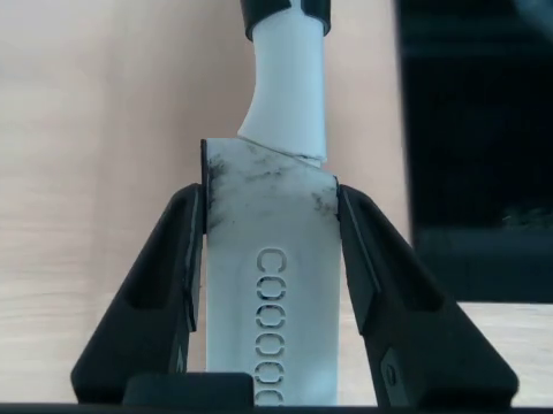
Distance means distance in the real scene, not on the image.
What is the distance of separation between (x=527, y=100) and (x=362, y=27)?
0.125 metres

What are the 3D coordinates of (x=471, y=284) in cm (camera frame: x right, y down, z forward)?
(12.2, 4.9, 24.6)

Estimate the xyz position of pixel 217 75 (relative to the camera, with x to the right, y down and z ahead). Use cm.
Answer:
(-4.5, -9.9, 27.9)

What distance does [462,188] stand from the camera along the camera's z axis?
0.259 meters

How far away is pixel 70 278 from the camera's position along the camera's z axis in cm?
24.2

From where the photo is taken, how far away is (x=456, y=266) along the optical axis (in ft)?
0.812

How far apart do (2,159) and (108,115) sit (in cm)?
8.5

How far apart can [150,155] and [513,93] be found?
256 mm

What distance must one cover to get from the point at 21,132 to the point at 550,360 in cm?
38.6

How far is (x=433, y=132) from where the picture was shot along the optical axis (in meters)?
0.267

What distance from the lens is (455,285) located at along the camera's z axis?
24.4cm

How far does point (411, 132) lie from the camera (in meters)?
0.267

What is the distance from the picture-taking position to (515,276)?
9.79 inches

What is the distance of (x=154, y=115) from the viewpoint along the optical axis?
0.887 feet

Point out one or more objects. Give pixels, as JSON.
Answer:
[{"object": "flat blade", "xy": [272, 286]}]
